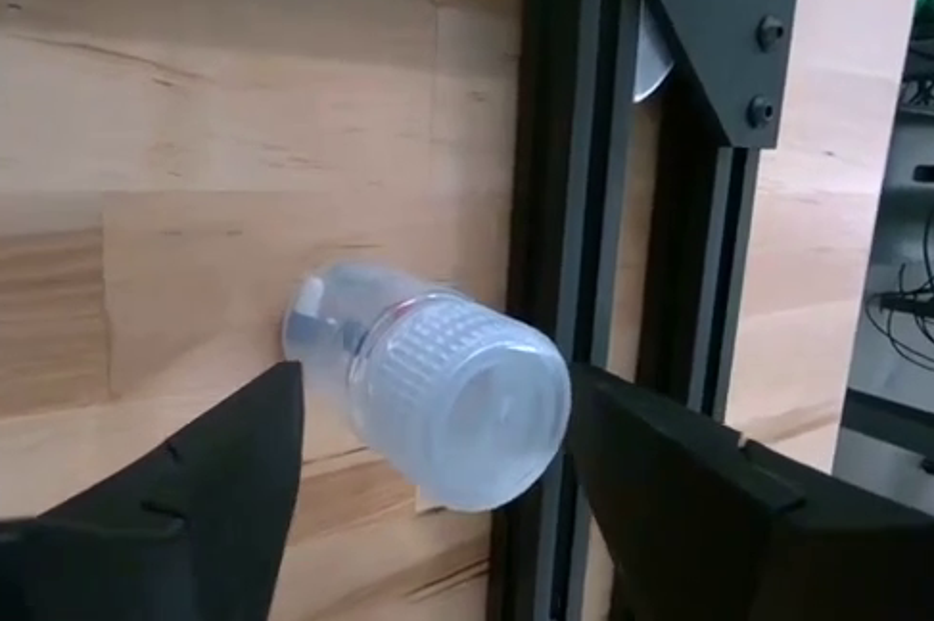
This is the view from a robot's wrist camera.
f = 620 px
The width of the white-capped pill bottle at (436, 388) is 3.2 cm.
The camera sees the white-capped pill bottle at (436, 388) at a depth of 9.4 cm.
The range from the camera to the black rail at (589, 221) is 15.8 cm.
